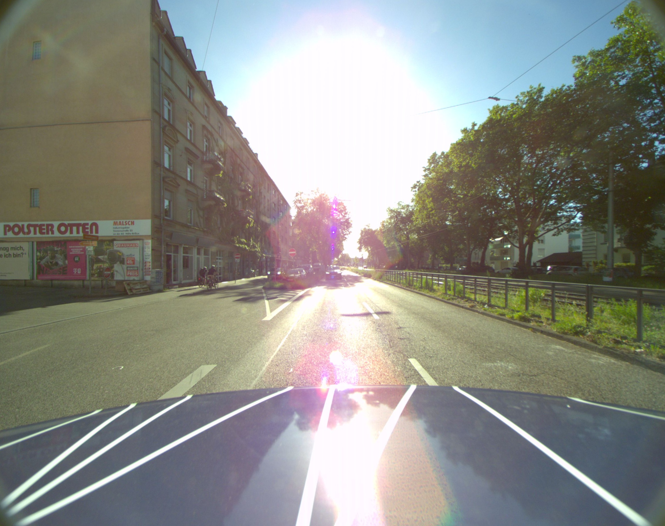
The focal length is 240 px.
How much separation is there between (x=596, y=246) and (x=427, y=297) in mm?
45517

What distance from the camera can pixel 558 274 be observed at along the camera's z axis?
27302 millimetres

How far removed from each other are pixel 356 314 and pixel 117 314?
948 centimetres

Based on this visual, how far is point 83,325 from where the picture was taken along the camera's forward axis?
769 centimetres

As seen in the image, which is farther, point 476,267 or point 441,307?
point 476,267

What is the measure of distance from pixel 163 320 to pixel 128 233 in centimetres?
1094

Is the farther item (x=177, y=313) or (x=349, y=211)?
(x=349, y=211)

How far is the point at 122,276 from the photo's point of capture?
1535cm

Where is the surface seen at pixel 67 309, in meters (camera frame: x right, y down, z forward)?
(-10.95, 1.94, 9.85)

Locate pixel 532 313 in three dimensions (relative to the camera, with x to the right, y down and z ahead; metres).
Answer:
(5.60, 1.42, 6.66)

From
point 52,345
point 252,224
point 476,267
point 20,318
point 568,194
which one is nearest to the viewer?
point 52,345

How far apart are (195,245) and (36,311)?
443 inches

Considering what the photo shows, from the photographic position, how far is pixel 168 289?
16.7 meters

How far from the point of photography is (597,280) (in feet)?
66.5

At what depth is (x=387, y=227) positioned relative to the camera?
218ft

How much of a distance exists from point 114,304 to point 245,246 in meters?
19.9

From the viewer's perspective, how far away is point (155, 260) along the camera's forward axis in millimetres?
15666

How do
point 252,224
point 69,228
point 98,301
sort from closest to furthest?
1. point 98,301
2. point 69,228
3. point 252,224

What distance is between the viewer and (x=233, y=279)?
2858 centimetres

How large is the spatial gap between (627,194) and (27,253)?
151 feet

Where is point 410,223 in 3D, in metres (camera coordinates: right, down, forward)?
(20.44, -10.40, 62.90)

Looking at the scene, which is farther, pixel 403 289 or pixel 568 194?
pixel 568 194

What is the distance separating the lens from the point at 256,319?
790cm
